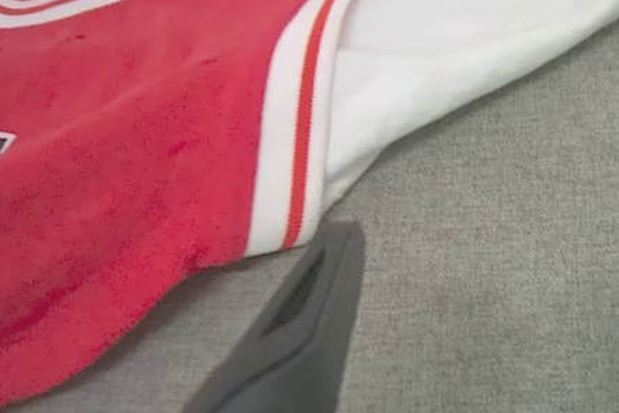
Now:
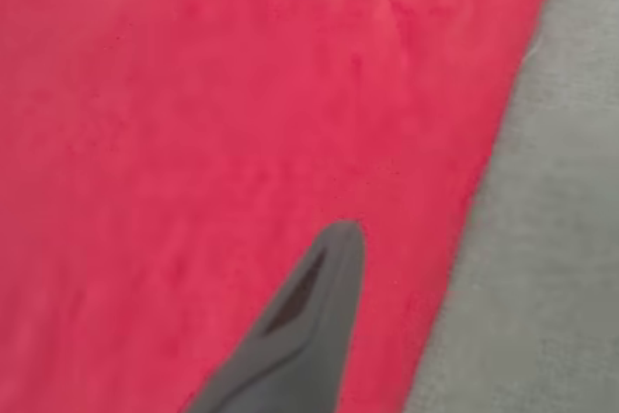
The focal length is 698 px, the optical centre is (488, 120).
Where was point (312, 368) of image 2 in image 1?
on the gripper
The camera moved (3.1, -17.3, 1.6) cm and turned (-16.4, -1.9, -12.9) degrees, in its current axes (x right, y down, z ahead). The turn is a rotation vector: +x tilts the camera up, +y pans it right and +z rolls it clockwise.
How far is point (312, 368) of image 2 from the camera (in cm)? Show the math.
In image 1: it moves with the camera, so can't triangulate
Depth ≈ 8.5 cm
